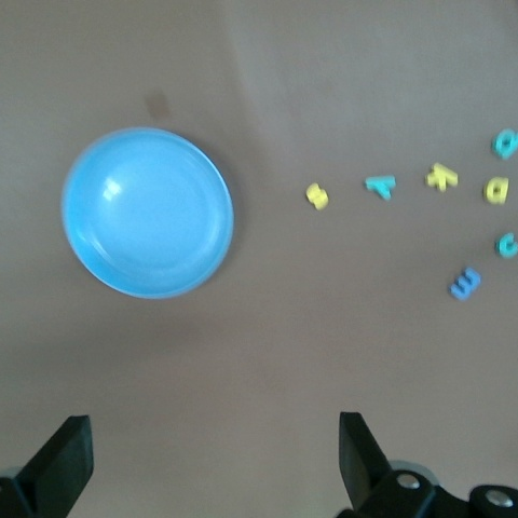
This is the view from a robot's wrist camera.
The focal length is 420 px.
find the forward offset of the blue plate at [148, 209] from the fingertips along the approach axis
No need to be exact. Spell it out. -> three hundred fifty-six millimetres
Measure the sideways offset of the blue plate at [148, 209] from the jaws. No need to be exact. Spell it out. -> left one hundred seven millimetres
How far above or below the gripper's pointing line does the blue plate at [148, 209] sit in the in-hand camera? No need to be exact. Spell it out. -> up ninety-seven millimetres
